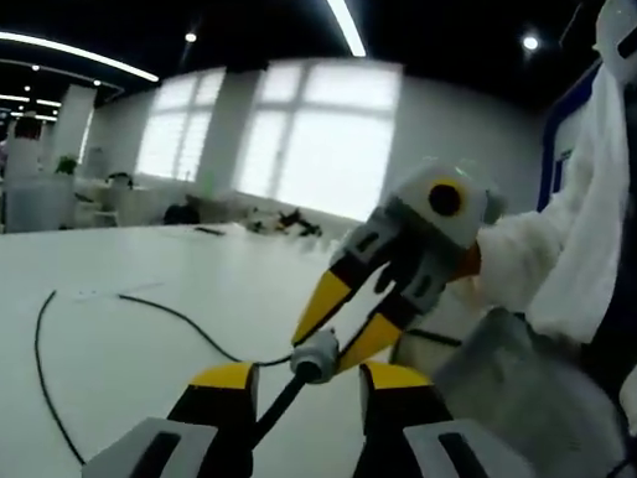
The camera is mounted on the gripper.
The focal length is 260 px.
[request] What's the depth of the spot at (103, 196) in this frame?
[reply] 222 cm
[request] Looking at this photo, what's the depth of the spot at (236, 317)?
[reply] 54 cm
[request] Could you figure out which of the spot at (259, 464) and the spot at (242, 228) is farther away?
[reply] the spot at (242, 228)
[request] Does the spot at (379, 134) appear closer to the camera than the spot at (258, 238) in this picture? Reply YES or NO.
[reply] NO
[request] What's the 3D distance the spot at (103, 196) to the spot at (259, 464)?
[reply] 320 cm
